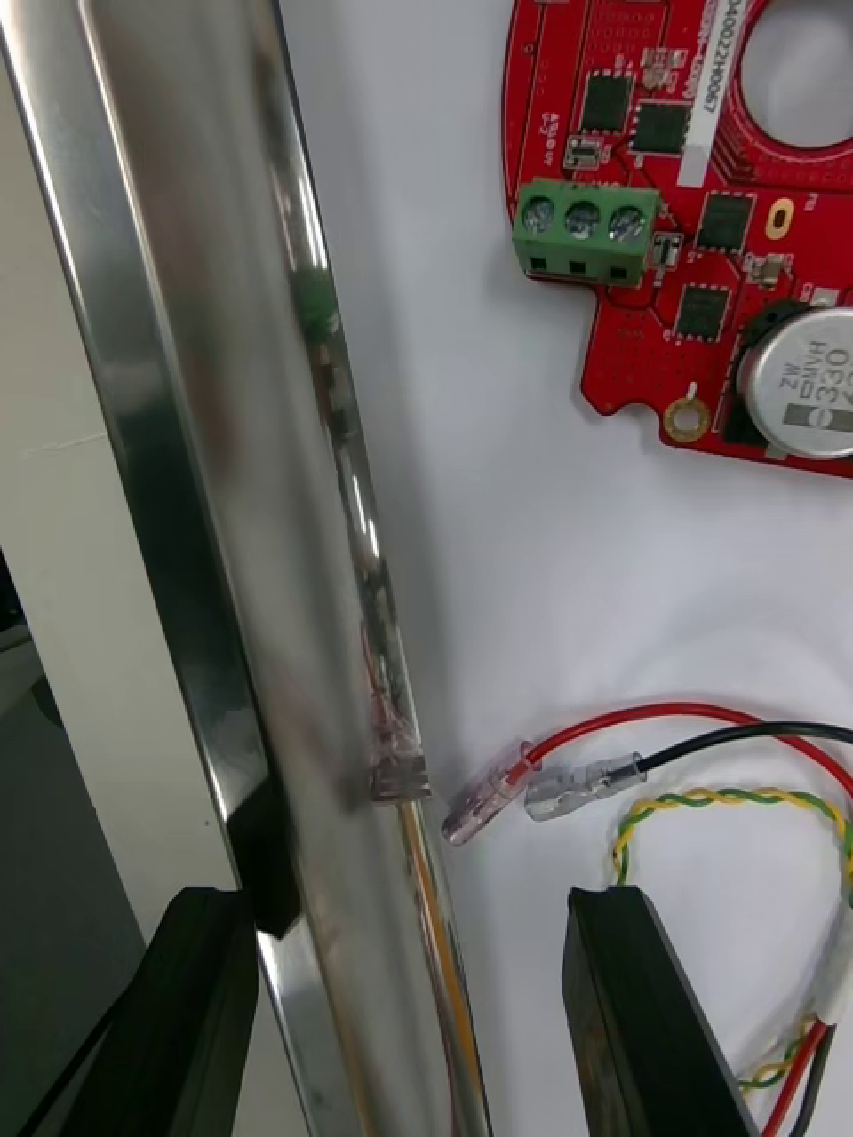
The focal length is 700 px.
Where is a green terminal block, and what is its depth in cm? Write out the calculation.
Location: (576, 231)
Opposite edges: (514, 223), (651, 240)
Span in pixels = sqrt((651 - 514)^2 + (240 - 223)^2) = 138 px
Actual span: about 1.6 cm
Distance = focal length * actual span / span in pixels = 700 * 1.6 / 138 = 8.1 cm
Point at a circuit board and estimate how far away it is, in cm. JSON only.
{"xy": [658, 116], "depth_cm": 8.5}
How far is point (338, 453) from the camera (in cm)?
10.6
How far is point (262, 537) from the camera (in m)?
0.10
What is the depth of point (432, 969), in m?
0.13
